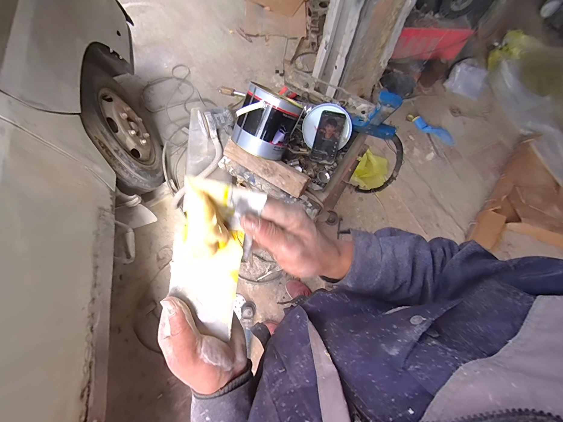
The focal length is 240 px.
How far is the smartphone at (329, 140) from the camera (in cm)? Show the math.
Opposite edges: (334, 112), (320, 162)
Actual size parallel to the image plane ≈ 16.1 cm
Size in pixels = √((334 - 320)² + (162 - 112)²) = 52 px
Depth = focal length · actual size / size in pixels = 240 · 16.1 / 52 = 74.3 cm
